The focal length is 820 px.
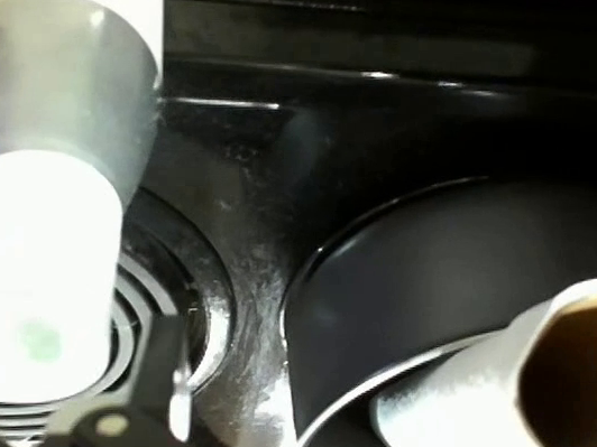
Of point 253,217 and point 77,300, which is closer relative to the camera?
point 77,300

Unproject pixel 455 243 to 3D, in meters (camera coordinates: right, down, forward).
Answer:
(0.061, 0.008, 0.327)

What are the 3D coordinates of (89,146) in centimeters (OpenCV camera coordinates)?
(-4.6, -1.7, 18.0)

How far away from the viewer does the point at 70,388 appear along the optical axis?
6.50 inches

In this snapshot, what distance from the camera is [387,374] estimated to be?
29.0 centimetres

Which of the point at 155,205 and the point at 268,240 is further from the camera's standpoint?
the point at 268,240

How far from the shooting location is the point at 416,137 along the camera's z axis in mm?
339

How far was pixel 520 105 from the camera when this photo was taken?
1.091 feet

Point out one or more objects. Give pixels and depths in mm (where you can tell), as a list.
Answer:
- roll (470, 425)
- white-capped spray can (55, 87): 186 mm
- pot (438, 255): 326 mm

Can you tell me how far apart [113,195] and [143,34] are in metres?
0.054

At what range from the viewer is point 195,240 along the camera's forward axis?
1.199 ft

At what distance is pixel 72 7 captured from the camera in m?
0.202

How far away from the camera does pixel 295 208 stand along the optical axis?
0.361 m

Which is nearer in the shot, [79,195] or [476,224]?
[79,195]

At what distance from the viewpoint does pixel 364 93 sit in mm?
320

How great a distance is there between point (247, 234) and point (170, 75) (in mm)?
93

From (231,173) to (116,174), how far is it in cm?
15.8

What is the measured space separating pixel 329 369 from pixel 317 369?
0.038 ft
